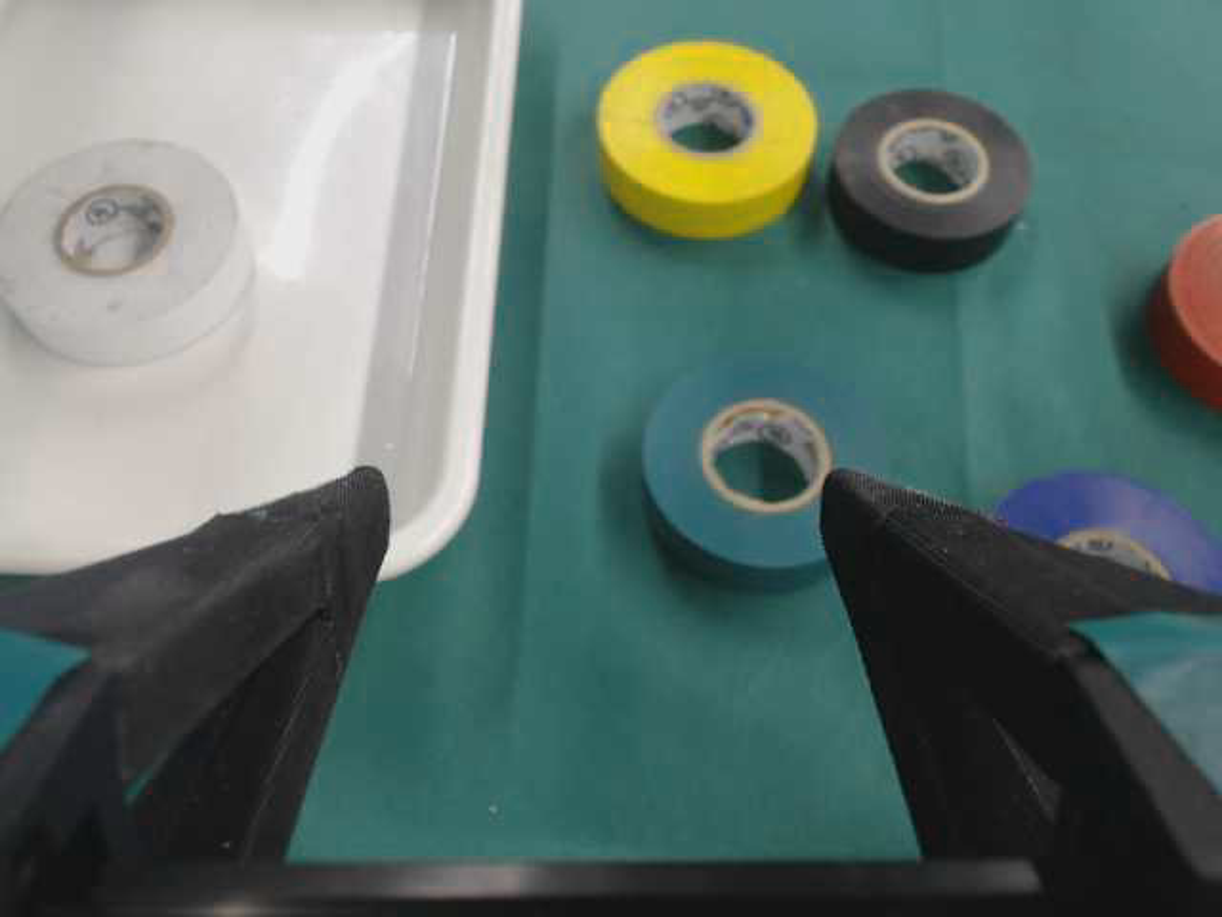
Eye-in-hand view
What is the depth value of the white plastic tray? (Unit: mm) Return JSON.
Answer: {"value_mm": 426}
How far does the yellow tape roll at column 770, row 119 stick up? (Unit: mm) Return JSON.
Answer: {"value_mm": 18}
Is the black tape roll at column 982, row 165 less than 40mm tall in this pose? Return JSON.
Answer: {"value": true}
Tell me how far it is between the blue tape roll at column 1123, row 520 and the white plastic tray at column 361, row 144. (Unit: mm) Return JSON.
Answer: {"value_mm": 277}
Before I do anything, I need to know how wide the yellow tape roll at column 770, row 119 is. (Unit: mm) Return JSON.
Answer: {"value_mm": 73}
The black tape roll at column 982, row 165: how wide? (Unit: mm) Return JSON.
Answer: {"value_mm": 63}
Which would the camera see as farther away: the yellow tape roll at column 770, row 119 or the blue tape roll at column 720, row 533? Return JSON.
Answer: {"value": "yellow tape roll"}
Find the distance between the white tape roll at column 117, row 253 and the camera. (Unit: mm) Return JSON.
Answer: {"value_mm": 386}
